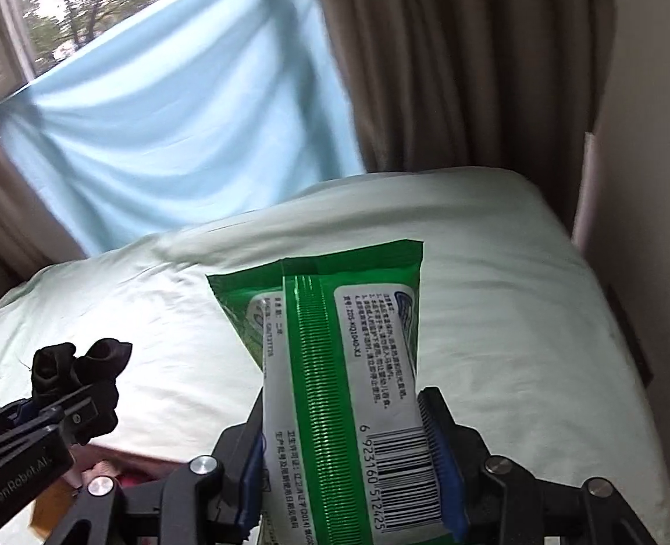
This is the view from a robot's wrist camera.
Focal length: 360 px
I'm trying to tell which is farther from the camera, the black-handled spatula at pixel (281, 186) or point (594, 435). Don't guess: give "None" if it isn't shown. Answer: None
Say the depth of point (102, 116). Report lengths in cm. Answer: 85.5 centimetres
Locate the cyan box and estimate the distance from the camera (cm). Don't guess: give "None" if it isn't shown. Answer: None
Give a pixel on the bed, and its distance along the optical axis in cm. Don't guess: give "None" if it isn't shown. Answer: (521, 287), 49.2 centimetres
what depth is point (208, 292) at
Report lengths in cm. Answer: 67.8 centimetres
